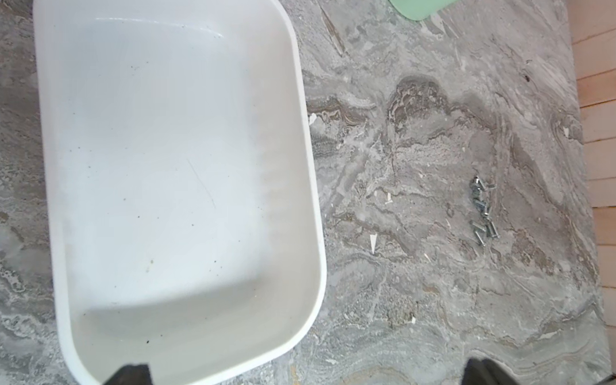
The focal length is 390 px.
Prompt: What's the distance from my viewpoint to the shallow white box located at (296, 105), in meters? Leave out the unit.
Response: 0.278

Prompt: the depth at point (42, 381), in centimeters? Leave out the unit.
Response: 23.5

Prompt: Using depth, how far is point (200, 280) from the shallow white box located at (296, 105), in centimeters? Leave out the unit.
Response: 13.8

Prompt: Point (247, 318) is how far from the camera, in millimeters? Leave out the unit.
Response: 293

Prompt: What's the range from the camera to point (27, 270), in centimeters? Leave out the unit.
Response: 23.3

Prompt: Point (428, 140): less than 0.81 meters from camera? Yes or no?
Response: yes

